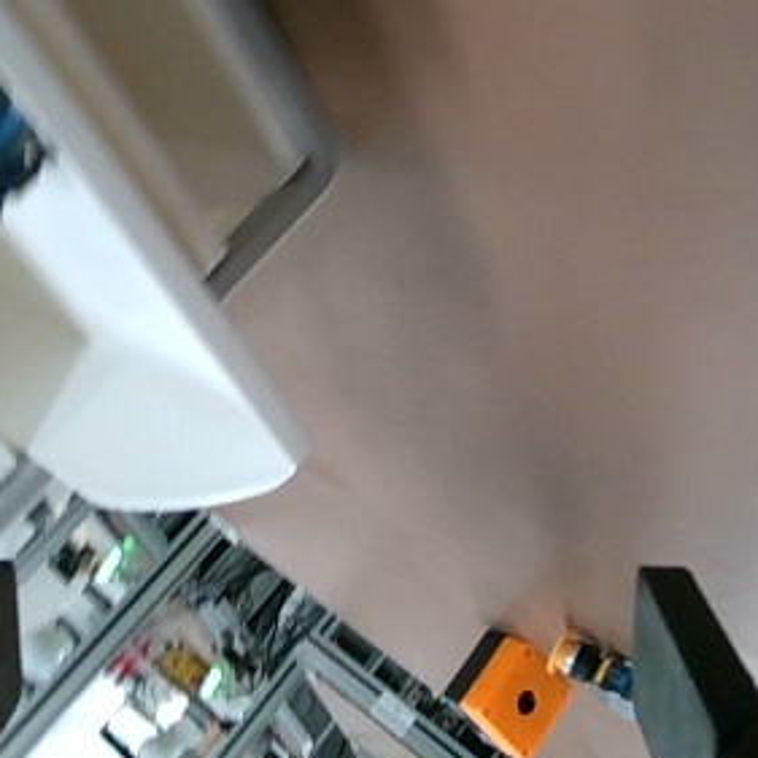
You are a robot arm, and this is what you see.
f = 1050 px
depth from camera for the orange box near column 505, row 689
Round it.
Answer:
~92 cm.
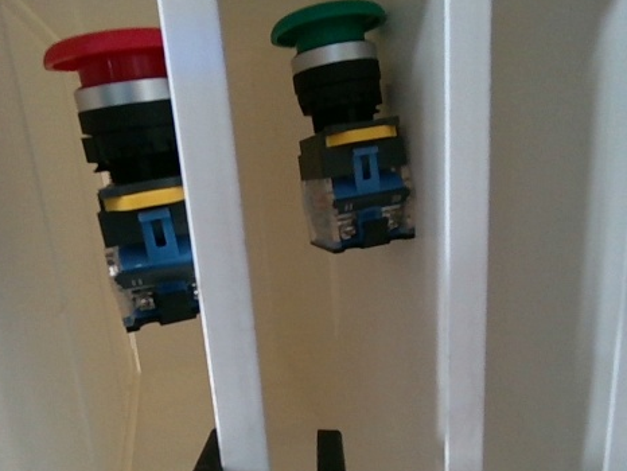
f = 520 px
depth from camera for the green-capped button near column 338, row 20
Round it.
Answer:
~16 cm.
